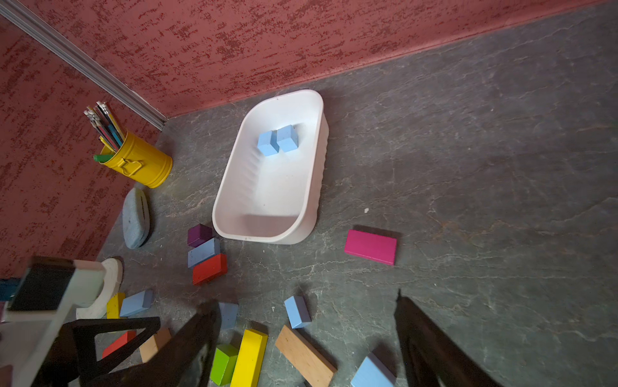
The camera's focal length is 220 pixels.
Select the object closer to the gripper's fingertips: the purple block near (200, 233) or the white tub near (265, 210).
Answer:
The white tub
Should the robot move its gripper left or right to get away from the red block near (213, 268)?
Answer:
Right
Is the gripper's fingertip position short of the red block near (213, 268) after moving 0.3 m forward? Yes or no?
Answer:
No
